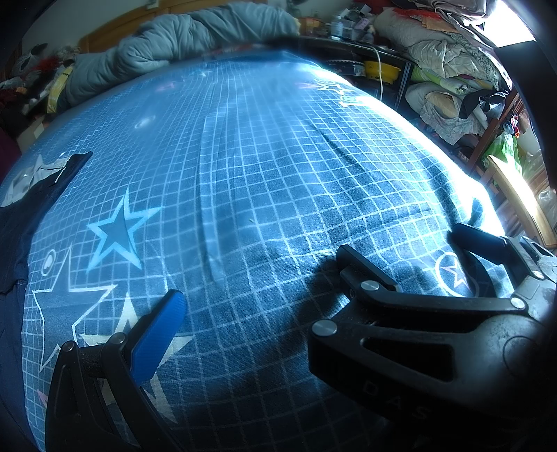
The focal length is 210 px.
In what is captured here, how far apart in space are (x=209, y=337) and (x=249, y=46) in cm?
114.4

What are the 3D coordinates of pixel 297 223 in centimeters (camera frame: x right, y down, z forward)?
(1.1, -0.4, 11.7)

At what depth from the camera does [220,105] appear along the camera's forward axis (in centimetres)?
23.2

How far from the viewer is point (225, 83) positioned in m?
0.310

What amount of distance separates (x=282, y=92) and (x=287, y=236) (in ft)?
0.743

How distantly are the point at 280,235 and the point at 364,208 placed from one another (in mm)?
52

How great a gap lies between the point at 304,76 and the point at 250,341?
1.270ft

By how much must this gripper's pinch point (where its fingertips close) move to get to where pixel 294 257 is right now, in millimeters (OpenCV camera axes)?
(9, -22, -24)

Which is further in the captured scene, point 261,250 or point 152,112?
point 152,112

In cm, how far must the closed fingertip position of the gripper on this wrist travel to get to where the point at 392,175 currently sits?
11.2

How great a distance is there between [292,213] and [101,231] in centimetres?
14.7

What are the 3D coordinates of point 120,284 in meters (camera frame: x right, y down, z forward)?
(-0.095, 0.032, 0.105)

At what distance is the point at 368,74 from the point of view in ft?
2.864

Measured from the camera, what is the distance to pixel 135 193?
14.7 centimetres

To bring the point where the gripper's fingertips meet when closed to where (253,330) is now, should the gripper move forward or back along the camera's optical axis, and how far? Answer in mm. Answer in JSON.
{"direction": "back", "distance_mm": 41}

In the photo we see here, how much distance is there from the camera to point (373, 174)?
0.135 m

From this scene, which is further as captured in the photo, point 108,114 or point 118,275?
point 108,114

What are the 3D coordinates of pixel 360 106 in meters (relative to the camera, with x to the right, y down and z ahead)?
(0.100, -0.148, 0.211)

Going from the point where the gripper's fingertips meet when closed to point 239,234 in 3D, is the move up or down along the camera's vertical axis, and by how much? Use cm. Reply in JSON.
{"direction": "up", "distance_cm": 3.3}

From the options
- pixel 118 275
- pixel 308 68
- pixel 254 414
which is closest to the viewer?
pixel 254 414

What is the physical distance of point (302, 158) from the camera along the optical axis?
14.8 cm

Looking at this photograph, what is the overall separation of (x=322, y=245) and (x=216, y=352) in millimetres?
74

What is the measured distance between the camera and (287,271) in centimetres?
10.3

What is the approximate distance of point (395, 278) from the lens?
0.095 metres

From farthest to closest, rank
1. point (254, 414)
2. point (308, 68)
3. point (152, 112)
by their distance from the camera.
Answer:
point (308, 68)
point (152, 112)
point (254, 414)

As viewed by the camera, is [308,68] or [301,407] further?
[308,68]

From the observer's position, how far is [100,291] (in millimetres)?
102
